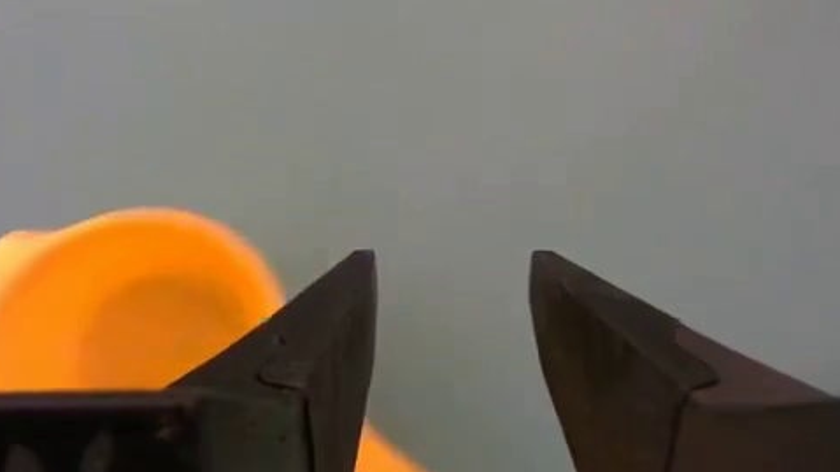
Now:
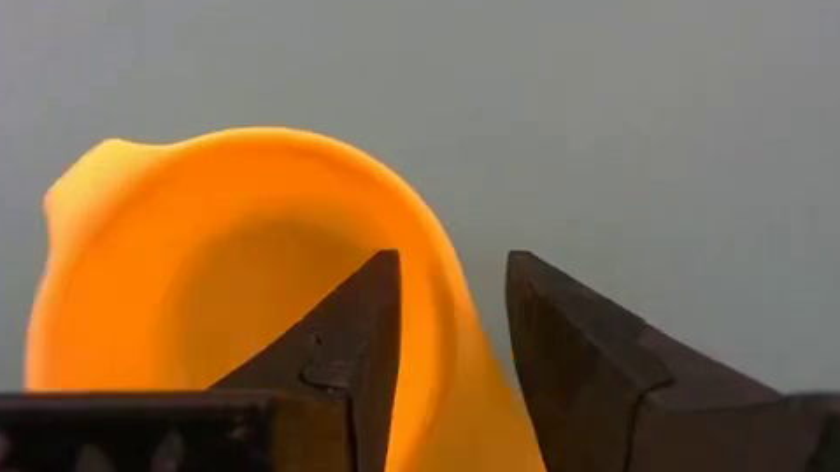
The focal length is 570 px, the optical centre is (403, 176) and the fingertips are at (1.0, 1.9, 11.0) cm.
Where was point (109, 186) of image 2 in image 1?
[9, 269]
